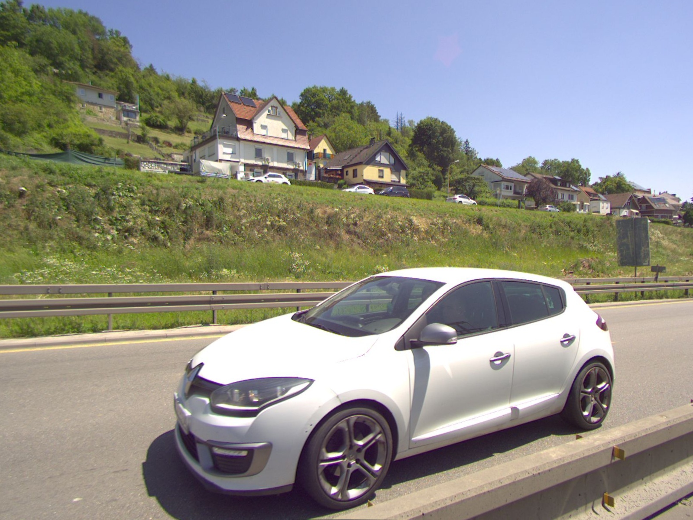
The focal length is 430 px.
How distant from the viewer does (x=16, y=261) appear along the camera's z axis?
47.9 feet

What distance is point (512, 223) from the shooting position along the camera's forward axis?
4502 cm

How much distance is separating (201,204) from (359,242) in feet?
36.4

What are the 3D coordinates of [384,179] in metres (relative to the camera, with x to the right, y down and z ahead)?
(6.04, -12.15, 66.65)

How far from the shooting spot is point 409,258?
2950 centimetres

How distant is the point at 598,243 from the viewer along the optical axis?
47.2m

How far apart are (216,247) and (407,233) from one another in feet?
61.7

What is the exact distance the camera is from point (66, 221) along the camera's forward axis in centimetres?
1867

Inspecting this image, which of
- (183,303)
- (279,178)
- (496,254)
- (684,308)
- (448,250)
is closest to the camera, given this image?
(183,303)

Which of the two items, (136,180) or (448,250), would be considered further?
(448,250)

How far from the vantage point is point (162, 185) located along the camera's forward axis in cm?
2391

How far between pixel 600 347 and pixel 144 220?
2076 cm

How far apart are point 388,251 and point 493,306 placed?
26629 mm

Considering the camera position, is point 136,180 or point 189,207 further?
point 136,180

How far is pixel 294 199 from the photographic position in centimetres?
3149

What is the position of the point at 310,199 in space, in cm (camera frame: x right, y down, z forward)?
(-269, -431, 3196)

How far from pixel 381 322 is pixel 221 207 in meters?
23.1

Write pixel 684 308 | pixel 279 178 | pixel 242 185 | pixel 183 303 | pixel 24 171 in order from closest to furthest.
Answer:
pixel 183 303 < pixel 684 308 < pixel 24 171 < pixel 242 185 < pixel 279 178

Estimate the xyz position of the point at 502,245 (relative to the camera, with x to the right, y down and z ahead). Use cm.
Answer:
(1416, -121, 3860)

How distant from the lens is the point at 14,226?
58.5ft

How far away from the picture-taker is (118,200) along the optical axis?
21267 millimetres

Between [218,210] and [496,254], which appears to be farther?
[496,254]

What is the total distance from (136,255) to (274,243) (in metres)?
7.53
